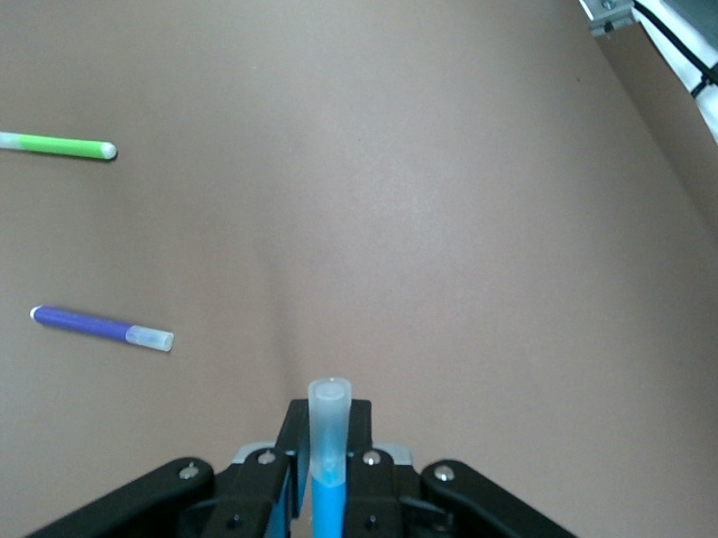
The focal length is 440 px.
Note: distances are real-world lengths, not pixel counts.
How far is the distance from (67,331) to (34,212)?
0.417 ft

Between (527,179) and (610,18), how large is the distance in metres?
0.178

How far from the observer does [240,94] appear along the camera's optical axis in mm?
419

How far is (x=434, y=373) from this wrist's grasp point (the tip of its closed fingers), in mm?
191

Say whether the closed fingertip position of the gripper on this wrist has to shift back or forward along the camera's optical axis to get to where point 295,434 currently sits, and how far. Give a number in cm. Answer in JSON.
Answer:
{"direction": "back", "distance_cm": 3.0}

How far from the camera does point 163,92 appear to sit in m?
0.430

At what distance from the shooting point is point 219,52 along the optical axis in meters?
0.433

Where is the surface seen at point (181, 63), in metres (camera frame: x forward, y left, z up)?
(0.435, 0.182, 0.210)

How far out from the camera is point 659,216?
0.350 meters

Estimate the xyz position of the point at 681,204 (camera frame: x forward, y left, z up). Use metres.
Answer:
(0.350, -0.260, 0.054)

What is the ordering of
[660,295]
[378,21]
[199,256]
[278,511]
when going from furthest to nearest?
[378,21]
[199,256]
[660,295]
[278,511]

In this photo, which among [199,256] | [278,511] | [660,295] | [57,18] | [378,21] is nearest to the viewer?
[278,511]

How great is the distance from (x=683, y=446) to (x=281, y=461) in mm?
330

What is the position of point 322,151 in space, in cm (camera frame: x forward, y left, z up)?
(39.6, 3.6, 10.8)

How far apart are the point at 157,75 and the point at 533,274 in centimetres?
40.8

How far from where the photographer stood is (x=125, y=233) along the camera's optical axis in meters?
0.398

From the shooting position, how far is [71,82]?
0.445 metres

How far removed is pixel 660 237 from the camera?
346mm

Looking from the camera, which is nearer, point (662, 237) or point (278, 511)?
point (278, 511)

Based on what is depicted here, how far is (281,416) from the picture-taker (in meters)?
0.347

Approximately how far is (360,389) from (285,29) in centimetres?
35.4

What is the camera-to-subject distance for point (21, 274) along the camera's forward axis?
0.401 m

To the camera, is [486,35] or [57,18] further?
[57,18]

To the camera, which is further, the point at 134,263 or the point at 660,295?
the point at 134,263

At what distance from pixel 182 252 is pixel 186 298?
43 millimetres

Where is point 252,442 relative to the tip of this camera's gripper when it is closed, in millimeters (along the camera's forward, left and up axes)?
(181, 76, -77)

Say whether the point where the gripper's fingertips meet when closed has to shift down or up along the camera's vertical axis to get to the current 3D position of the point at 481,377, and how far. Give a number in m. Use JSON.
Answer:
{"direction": "down", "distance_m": 0.023}
